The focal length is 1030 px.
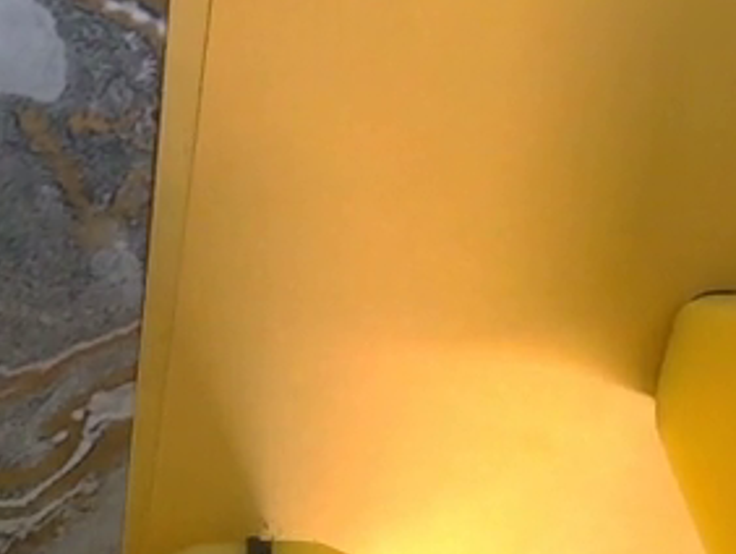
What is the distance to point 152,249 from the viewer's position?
0.078 meters

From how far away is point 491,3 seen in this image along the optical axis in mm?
87

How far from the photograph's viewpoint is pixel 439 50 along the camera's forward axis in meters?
0.086

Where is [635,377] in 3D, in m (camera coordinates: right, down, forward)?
(0.028, 0.010, 0.113)

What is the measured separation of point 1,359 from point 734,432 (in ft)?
0.218

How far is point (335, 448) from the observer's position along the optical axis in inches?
3.70

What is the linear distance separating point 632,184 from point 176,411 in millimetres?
49

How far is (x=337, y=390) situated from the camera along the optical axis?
0.092m

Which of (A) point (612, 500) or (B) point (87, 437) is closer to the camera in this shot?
(B) point (87, 437)

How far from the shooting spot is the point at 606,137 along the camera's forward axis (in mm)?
99

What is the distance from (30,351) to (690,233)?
0.069 meters

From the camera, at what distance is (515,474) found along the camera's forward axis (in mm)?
108

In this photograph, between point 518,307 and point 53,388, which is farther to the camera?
point 518,307

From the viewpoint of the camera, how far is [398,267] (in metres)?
0.091

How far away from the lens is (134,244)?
77 mm

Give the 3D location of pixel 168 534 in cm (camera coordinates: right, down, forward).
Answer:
(-1.7, 2.2, 8.8)

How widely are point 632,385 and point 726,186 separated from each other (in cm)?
2.3

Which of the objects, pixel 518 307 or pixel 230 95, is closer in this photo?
pixel 230 95

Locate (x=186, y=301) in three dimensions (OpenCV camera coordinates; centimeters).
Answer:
(-1.5, 0.2, 8.1)
